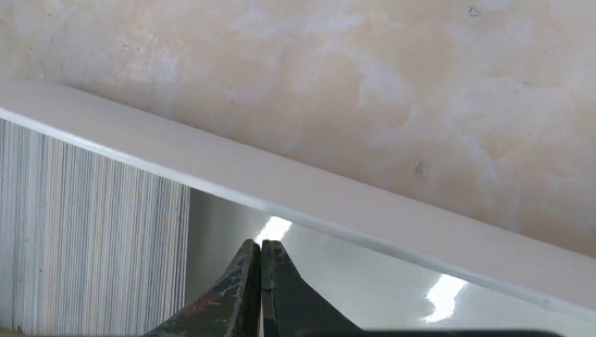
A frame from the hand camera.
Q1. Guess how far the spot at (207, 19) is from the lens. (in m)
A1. 0.193 metres or so.

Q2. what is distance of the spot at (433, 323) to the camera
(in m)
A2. Maybe 0.199 metres.

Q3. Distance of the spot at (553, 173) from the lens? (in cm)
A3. It's about 18.4 centimetres away.

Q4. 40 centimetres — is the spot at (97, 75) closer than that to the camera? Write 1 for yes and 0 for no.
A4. 1

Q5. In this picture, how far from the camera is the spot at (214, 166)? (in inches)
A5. Estimated at 5.4 inches.

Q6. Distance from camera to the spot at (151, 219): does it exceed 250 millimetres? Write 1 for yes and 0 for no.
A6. 0

